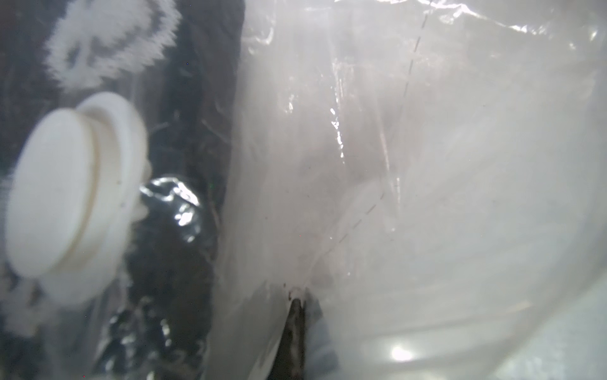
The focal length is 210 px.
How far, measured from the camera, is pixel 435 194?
102 mm

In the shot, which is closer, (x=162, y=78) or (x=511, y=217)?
(x=162, y=78)

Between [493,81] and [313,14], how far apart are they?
102mm

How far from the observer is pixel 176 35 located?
74 millimetres

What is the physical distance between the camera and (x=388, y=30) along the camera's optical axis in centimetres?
11.8

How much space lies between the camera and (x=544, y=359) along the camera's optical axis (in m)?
0.089

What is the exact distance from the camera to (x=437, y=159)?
0.104m

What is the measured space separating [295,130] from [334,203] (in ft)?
0.133

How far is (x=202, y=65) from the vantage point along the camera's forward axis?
0.077m

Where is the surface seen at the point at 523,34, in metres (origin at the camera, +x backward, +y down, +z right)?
(-0.111, -0.075, 0.116)

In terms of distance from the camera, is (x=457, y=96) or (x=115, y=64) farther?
(x=457, y=96)

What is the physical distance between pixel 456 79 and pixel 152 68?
0.451 feet

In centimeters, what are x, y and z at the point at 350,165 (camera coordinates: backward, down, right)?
(-10.8, -1.0, 2.4)

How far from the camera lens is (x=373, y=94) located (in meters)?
0.112

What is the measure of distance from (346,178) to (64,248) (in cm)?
10.0

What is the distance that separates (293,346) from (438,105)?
12.1 centimetres

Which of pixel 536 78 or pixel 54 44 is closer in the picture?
pixel 54 44

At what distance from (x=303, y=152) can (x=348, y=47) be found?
0.202ft

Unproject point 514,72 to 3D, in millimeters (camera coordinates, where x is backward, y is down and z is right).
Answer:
(-109, -55, 109)

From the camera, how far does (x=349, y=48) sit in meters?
0.118

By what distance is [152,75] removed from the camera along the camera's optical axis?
68 mm
